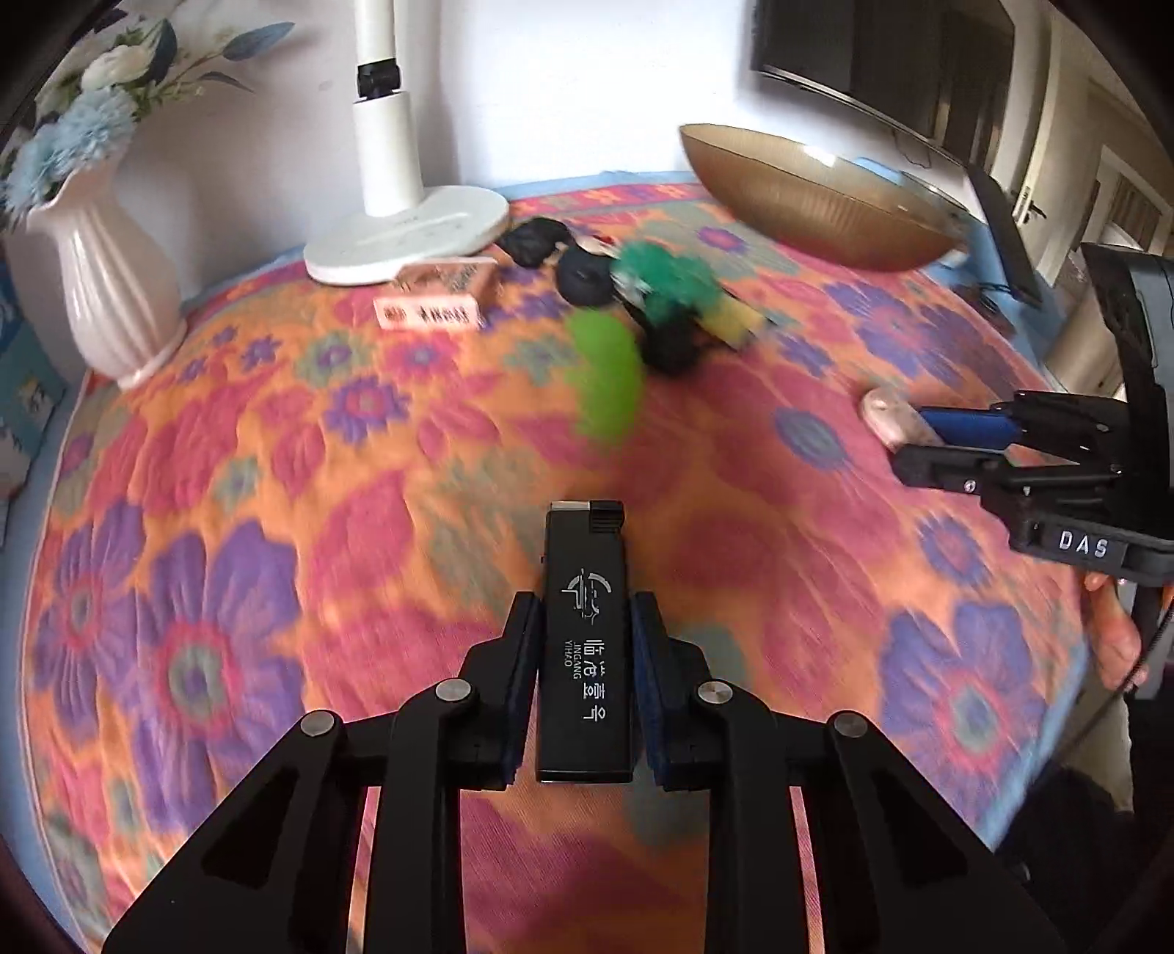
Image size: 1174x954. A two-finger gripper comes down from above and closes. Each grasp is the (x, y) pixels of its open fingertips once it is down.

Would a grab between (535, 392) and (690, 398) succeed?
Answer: Yes

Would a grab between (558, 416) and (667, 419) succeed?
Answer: No

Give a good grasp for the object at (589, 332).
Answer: [[558, 372], [657, 374]]

